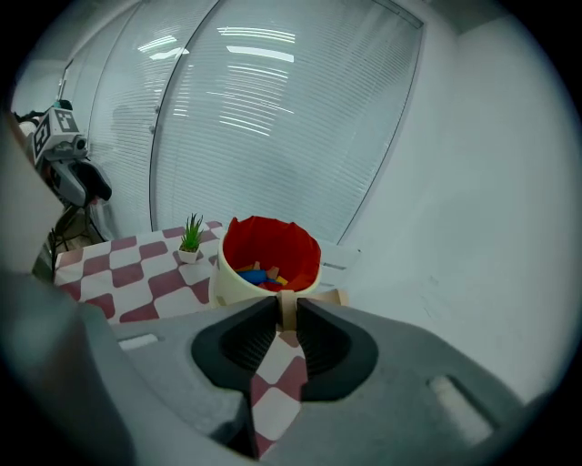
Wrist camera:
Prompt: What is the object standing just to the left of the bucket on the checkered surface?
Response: A small green potted plant

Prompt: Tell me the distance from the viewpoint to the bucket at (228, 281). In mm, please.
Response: ~159 mm

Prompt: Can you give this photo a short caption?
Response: Gripper reaching toward a red-lined bucket

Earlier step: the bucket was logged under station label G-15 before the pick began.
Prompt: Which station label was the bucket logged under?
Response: The bucket was logged under station label G-15.

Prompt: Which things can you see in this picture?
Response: A gripper holding a small light-coloured piece, a bucket with a red lining and colourful pieces inside, a potted plant, a checkered tabletop, a chair and glass panels with blinds.

